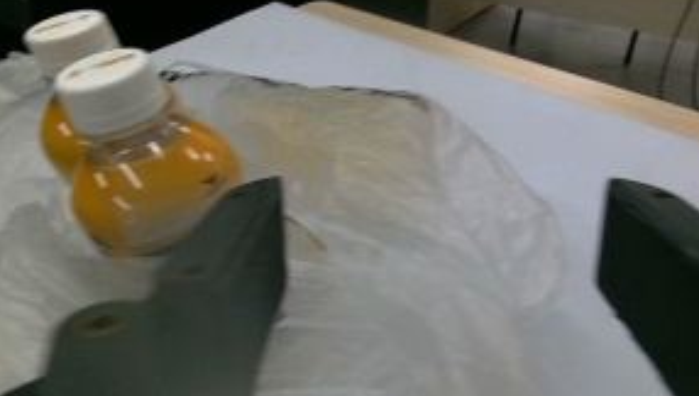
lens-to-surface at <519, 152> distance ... 36.9 cm
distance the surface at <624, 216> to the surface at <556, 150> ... 29.9 cm
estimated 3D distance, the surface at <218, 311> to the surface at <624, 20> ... 161.1 cm
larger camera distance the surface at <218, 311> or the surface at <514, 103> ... the surface at <514, 103>
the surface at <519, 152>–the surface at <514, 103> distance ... 7.0 cm
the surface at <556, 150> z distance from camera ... 36.7 cm
